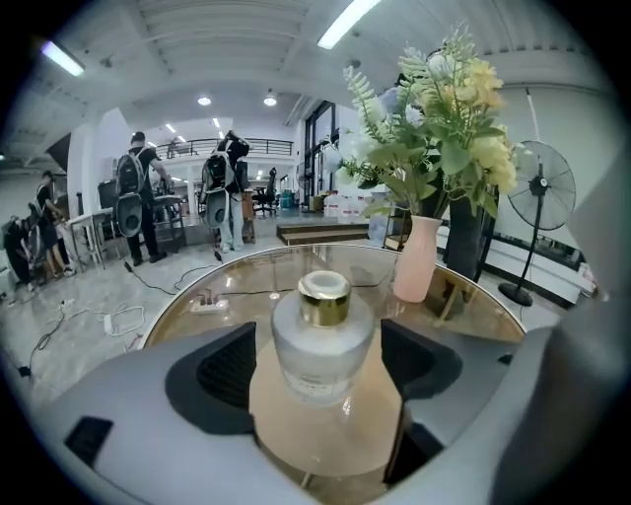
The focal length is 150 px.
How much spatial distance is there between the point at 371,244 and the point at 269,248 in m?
1.494

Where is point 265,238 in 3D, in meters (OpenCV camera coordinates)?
(-0.837, -0.217, 2.337)

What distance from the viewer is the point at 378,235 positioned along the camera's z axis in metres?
2.274

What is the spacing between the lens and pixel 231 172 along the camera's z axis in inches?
53.36

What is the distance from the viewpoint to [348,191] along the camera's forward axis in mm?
3663

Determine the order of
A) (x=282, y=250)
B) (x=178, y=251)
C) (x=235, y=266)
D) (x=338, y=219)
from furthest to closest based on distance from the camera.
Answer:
(x=338, y=219), (x=178, y=251), (x=282, y=250), (x=235, y=266)

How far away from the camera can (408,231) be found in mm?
1917

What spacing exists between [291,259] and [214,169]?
162.2 cm

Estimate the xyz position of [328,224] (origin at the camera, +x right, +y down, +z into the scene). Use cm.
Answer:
(20.3, -47.3, 255.2)

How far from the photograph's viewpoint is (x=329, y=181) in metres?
4.790

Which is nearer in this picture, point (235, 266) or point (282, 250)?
point (235, 266)

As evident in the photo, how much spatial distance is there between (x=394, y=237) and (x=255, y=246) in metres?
1.915

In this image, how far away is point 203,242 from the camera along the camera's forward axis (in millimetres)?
1985

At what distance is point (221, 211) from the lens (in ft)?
4.800

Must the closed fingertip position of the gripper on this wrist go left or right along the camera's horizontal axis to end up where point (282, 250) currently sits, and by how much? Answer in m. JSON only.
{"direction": "left", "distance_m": 0.114}

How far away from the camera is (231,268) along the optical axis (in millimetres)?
320

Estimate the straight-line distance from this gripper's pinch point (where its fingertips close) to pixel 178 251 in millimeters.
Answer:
2465

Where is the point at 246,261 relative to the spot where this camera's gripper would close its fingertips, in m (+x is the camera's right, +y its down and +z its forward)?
(-0.191, -0.026, 0.255)

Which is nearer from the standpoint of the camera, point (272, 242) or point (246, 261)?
point (246, 261)

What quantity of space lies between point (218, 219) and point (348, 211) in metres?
2.162

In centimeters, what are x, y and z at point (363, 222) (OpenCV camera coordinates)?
(94.3, -59.6, 293.1)

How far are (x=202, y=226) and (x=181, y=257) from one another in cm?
70.7

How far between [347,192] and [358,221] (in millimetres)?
1280

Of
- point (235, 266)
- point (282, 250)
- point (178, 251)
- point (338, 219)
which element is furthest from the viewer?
point (338, 219)

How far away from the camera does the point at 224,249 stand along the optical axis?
1652 millimetres

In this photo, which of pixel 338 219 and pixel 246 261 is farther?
pixel 338 219
